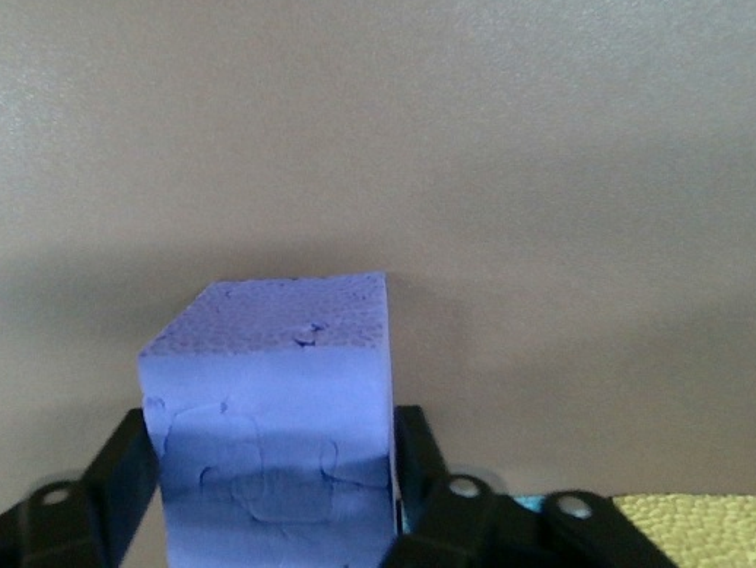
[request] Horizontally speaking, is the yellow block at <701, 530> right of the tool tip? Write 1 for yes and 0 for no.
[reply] 1
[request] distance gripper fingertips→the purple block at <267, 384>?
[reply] Approximately 0.037 m
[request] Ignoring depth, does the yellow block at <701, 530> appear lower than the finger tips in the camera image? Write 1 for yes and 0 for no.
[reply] 1
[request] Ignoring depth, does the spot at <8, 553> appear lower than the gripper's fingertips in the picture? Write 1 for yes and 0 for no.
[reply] 1
